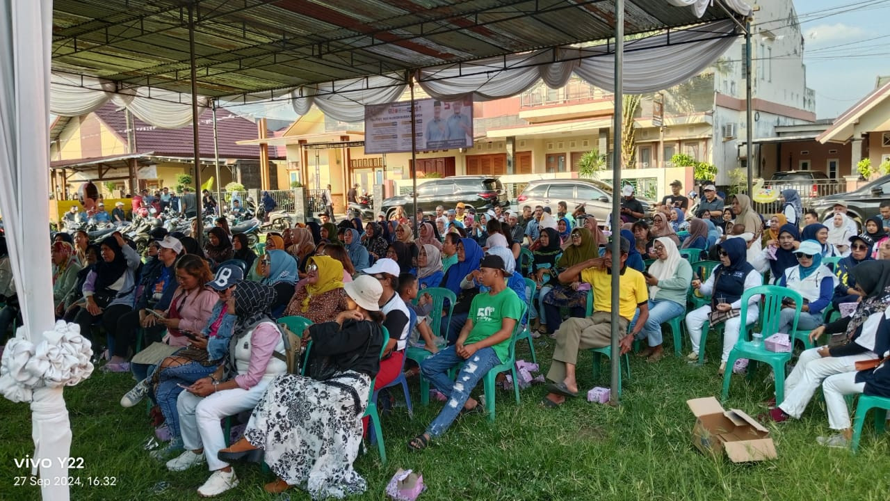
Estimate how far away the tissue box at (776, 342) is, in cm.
395.1
